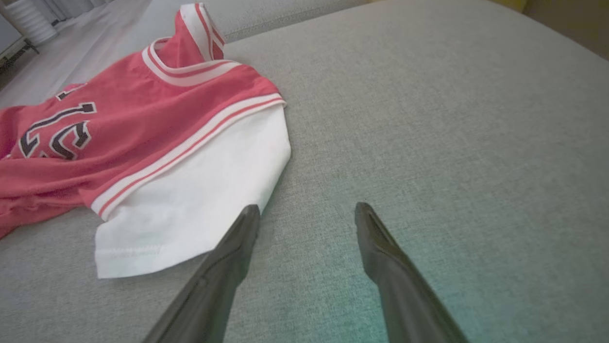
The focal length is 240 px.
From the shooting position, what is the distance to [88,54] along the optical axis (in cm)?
169.7

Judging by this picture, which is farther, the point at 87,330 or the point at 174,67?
the point at 174,67

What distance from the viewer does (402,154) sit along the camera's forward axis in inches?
6.41

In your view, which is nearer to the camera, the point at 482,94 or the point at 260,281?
the point at 260,281

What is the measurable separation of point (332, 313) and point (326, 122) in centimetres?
13.3

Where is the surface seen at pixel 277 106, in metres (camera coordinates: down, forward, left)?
(-0.055, 0.208, 0.023)

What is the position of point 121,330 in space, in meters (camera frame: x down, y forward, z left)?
(0.089, 0.123, 0.104)

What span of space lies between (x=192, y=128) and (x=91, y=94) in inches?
3.83

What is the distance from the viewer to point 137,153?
184mm

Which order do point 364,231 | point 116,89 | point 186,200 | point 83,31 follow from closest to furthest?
point 364,231 → point 186,200 → point 116,89 → point 83,31

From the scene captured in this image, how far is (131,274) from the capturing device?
0.448 ft

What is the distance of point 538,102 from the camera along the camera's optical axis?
17.5 centimetres

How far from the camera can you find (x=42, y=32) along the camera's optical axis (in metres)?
2.218

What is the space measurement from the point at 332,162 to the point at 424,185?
6.0 centimetres

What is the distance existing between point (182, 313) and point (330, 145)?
14.0 centimetres

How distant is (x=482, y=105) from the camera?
179mm

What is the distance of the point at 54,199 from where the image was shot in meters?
0.170

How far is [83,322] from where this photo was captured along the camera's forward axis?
0.129 m

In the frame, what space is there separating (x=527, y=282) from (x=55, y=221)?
0.312 meters

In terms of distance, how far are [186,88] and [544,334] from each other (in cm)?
28.7

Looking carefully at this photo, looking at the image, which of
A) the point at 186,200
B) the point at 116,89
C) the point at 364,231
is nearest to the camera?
the point at 364,231

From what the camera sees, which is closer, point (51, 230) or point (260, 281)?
point (260, 281)

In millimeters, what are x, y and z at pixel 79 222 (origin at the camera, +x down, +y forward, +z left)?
(38, 170, 167)
